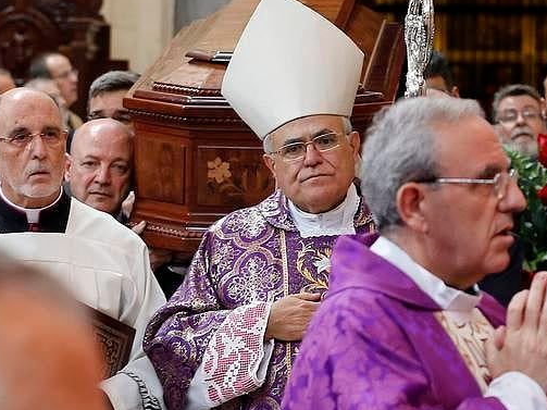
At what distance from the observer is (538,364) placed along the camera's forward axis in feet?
10.7

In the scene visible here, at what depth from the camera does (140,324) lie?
16.5ft

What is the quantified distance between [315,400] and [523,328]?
1.13 ft

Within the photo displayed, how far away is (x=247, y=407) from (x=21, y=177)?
924 millimetres

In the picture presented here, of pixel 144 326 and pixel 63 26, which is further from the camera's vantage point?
pixel 63 26

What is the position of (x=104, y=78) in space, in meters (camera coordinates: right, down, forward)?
(-0.57, -0.43, 7.17)

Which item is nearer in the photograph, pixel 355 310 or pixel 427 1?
pixel 355 310

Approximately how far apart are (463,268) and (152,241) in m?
2.41

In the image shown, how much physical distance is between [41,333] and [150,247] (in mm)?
4318

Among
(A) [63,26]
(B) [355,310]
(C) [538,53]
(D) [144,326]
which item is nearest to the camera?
(B) [355,310]

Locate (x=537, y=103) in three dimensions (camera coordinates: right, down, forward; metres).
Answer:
(0.98, -0.37, 7.89)

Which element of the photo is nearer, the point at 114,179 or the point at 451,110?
the point at 451,110

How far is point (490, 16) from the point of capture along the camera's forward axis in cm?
2217

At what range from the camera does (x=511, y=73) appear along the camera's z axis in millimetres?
22094

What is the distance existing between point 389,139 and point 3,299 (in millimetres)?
1989

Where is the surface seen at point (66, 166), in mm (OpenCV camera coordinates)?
(-568, -105, 5791)

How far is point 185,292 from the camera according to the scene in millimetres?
4676

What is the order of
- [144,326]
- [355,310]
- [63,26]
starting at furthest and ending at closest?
[63,26] → [144,326] → [355,310]

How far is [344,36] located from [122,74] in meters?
2.57

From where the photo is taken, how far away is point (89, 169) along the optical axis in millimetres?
5770

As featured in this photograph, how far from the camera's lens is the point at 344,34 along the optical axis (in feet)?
15.8

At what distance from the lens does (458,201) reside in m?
3.28

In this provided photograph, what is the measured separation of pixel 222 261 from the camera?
15.2ft
